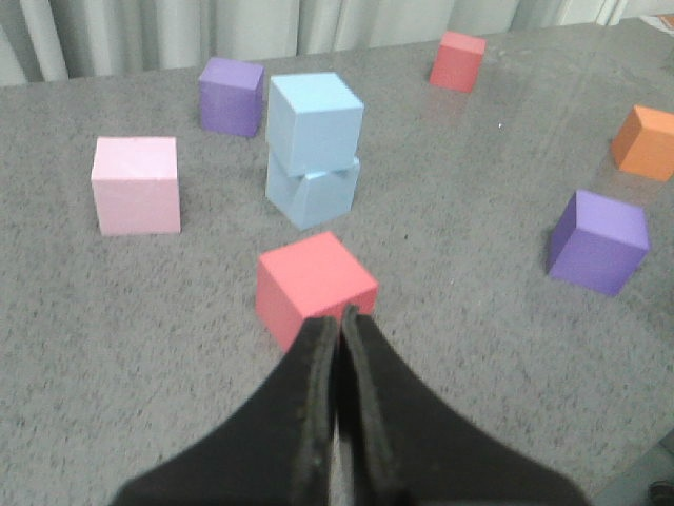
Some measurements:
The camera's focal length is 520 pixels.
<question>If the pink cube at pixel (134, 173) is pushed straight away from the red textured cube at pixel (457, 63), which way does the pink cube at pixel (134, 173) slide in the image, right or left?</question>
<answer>Left</answer>
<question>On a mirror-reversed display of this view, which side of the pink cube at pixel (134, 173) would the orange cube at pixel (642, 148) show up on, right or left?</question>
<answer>Left</answer>
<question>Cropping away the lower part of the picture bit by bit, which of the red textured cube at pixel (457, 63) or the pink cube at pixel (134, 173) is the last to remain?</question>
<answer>The red textured cube</answer>
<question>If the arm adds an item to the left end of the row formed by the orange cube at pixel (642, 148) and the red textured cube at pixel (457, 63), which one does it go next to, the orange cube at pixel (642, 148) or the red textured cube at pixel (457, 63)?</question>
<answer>The red textured cube</answer>
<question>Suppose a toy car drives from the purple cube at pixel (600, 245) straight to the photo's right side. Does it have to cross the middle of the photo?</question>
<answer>No</answer>
